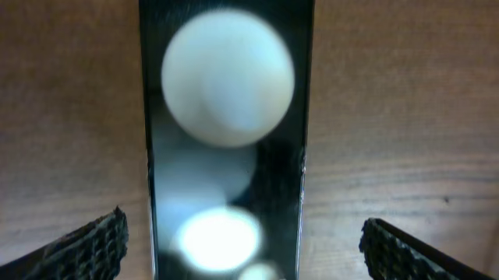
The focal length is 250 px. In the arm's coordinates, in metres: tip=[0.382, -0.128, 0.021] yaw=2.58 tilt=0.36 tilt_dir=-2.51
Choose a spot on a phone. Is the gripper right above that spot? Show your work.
Phone: pixel (255, 171)
Going straight down, the gripper lands at: (239, 201)
Error right in the image ≈ 0.007 m
Error up in the image ≈ 0.015 m
Image right, in the arm's axes = (cos(yaw), sin(yaw)) = (cos(2.58), sin(2.58)) = (-0.846, 0.533)
Image up, in the arm's axes = (-sin(yaw), cos(yaw)) = (-0.533, -0.846)
Move = error right × image right + error up × image up = 0.007 × (-0.846, 0.533) + 0.015 × (-0.533, -0.846) = (-0.014, -0.009) m
Goal = tip + move = (0.382, -0.128) + (-0.014, -0.009) = (0.368, -0.137) m
Length of the move = √((-0.014)² + (-0.009)²) = 0.017 m
Lined up (within 0.02 m)? 0.017 < 0.02, so yes
